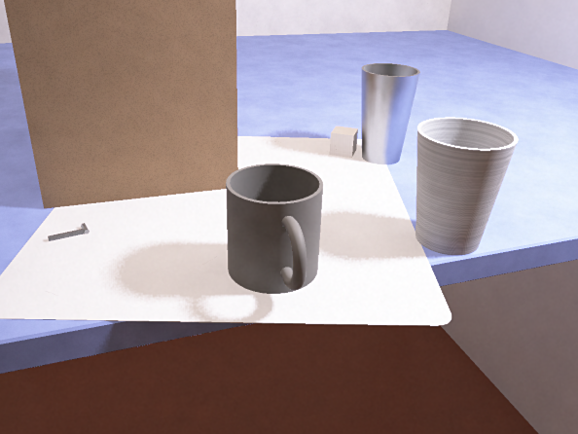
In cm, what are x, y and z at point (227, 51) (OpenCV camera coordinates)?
(-6.1, -16.3, 54.4)

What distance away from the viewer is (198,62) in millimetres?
540

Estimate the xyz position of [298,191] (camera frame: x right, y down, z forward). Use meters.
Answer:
(0.008, -0.022, 0.475)

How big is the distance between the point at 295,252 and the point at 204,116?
0.237 metres

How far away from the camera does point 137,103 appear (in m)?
0.540

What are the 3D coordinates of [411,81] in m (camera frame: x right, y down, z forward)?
(0.140, -0.156, 0.635)

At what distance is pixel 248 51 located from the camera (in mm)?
1271

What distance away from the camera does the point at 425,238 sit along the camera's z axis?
1.671 feet

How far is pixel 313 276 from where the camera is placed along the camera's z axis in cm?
46.0

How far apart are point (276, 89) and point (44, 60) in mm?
537

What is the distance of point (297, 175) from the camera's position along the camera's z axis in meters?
0.469

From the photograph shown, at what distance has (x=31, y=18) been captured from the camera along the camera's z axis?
1.568 ft

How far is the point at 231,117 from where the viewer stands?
57.6 cm

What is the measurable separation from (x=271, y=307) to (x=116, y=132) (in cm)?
24.9

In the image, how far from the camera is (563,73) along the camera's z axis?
3.839 feet
